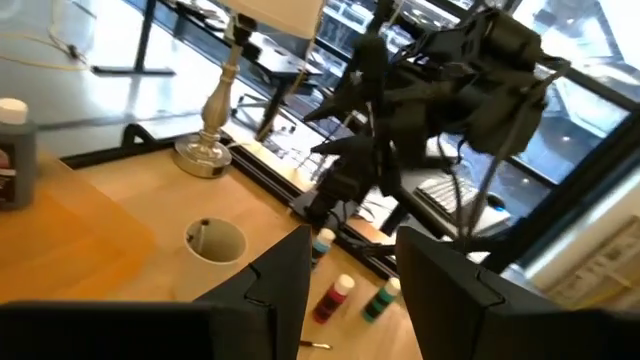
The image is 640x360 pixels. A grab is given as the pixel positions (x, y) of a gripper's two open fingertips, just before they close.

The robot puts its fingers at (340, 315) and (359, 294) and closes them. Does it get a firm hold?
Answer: No

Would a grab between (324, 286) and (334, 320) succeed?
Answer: No

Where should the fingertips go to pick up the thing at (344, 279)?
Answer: [[325, 282], [349, 302]]

